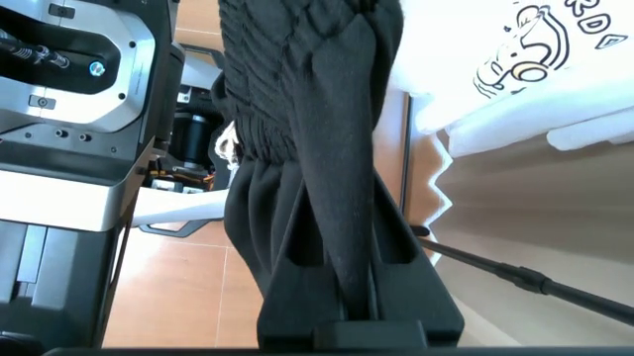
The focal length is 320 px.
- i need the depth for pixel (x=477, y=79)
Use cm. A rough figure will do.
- 75 centimetres
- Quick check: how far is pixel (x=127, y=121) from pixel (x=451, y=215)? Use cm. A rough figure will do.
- 126 centimetres
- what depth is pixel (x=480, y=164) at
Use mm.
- 1118 millimetres
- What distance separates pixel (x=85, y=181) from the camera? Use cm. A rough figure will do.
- 31 centimetres
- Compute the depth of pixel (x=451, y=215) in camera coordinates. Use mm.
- 1313 millimetres
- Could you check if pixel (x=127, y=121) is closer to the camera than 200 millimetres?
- no
